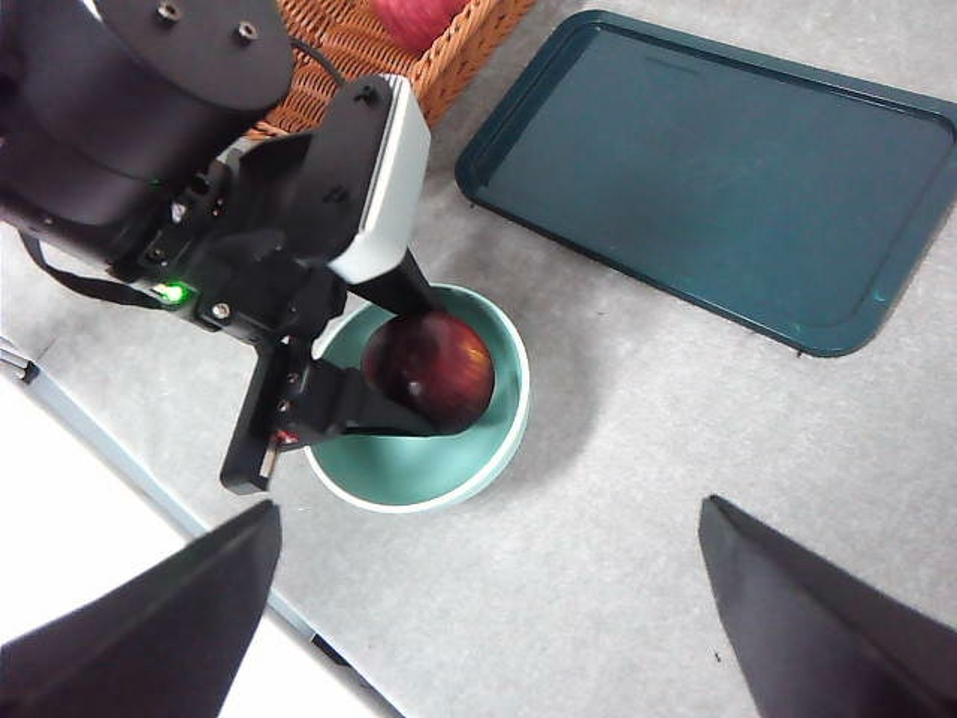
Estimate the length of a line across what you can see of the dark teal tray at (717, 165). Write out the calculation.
Actual size ≈ 27.1 cm
Edge pixels: (524, 71), (927, 249)
Apparent size = √((927 − 524)² + (249 − 71)²) = 441 px
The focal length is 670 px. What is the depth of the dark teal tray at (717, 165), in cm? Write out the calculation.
Distance = focal length × actual size / apparent size = 670 × 27.1 / 441 = 41.2 cm
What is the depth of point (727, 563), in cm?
10.9
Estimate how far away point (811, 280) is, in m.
0.349
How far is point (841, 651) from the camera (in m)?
0.081
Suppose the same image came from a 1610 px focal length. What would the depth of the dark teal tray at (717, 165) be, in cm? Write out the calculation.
Distance = focal length × actual size / apparent size = 1610 × 27.1 / 441 = 98.9 cm
